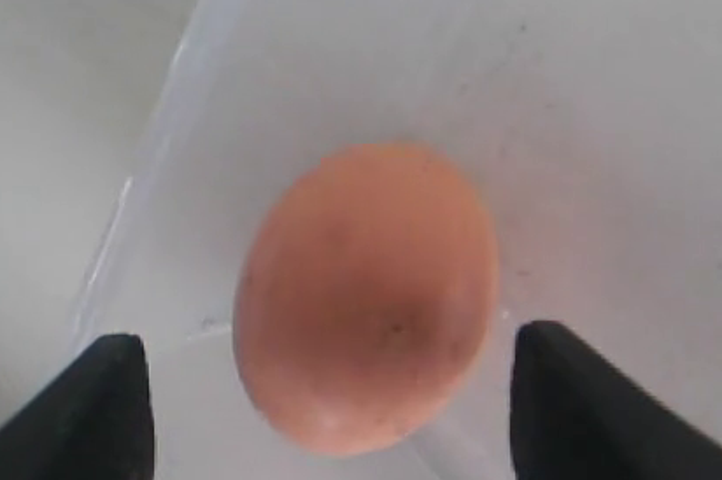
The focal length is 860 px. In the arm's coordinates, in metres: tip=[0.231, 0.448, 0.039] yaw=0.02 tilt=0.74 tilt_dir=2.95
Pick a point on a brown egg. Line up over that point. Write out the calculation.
Brown egg: pixel (365, 300)
Where the gripper would land: (368, 373)
Offset right in the image ≈ -0.002 m
Offset up in the image ≈ 0.010 m
Image right, in the arm's axes = (cos(yaw), sin(yaw)) = (cos(0.02), sin(0.02)) = (1.000, 0.020)
Image up, in the arm's axes = (-sin(yaw), cos(yaw)) = (-0.020, 1.000)
Move = offset right × image right + offset up × image up = -0.002 × (1.000, 0.020) + 0.010 × (-0.020, 1.000) = (-0.002, 0.010) m
Goal = tip + move = (0.231, 0.448) + (-0.002, 0.010) = (0.229, 0.458) m
Length of the move = √((-0.002)² + 0.010²) = 0.010 m
Lined up before moving (within 0.02 m)? 0.010 < 0.02, so yes
